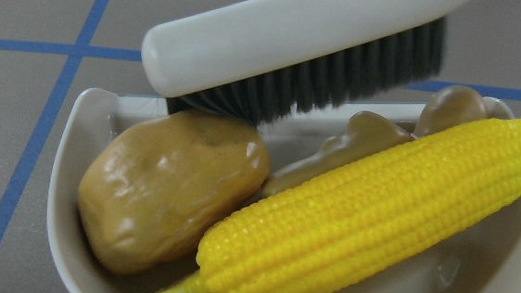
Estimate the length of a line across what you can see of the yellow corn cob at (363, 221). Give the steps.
True span ≈ 4.6 cm
Opposite edges: (339, 167), (384, 268)
Span in the image = √((384 − 339)² + (268 − 167)²) = 111 px
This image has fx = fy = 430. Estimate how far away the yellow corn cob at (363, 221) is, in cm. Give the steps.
Depth = focal length × true span / span in the image = 430 × 4.6 / 111 = 17.8 cm
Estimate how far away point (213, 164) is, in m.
0.19
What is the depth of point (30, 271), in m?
0.22
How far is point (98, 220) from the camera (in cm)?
18.0
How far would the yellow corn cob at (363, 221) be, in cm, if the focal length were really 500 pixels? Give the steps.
Depth = focal length × true span / span in the image = 500 × 4.6 / 111 = 20.7 cm
